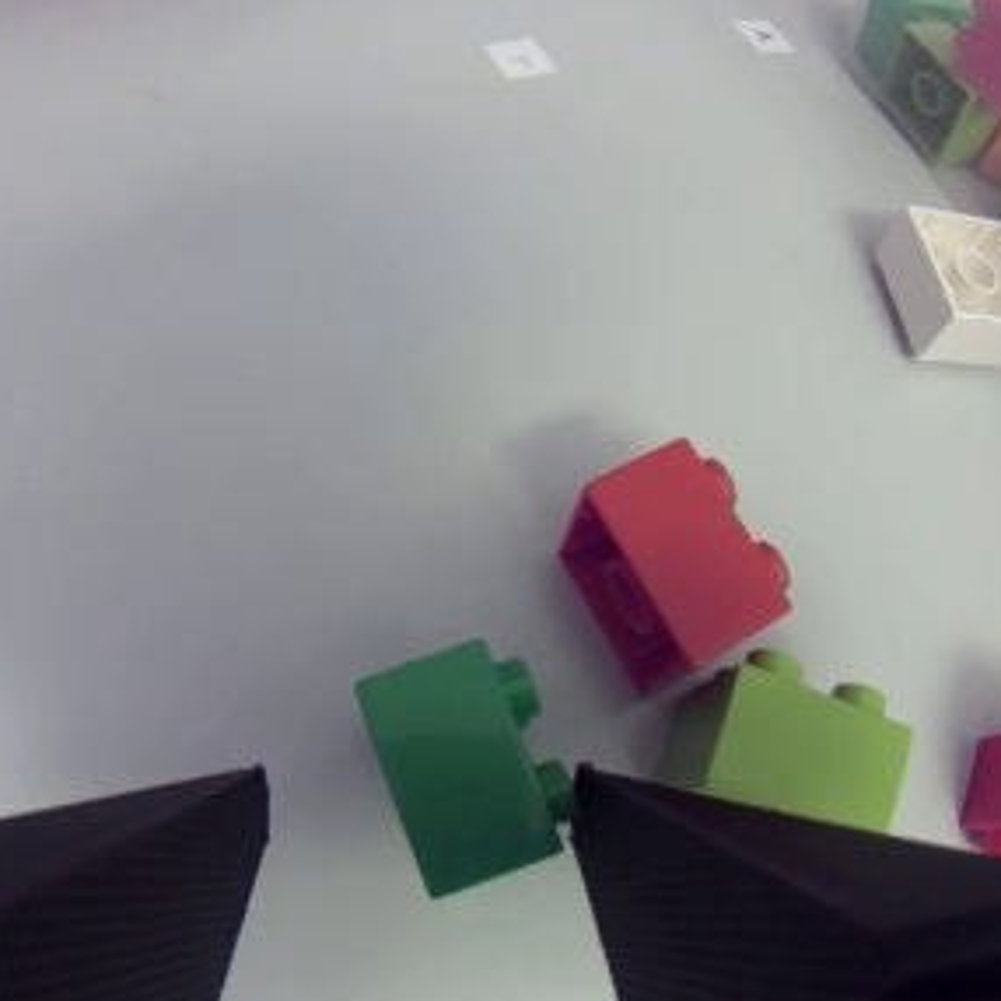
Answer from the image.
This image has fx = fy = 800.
Taking x as the pixel column, increasing rightward, which object would argmin over x return: the dark green brick at (x=463, y=768) or the red brick at (x=677, y=561)? Return JSON.
=> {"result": "the dark green brick"}
In a y-up frame laid over the photo, is the y component of the offset vector from the red brick at (x=677, y=561) toward the lime brick at (x=789, y=740) positive or negative? Return JSON.
=> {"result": "negative"}
Scrolling through this picture from its upper end, which of the lime brick at (x=789, y=740) or the red brick at (x=677, y=561) do you come across first? Return JSON.
=> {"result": "the red brick"}
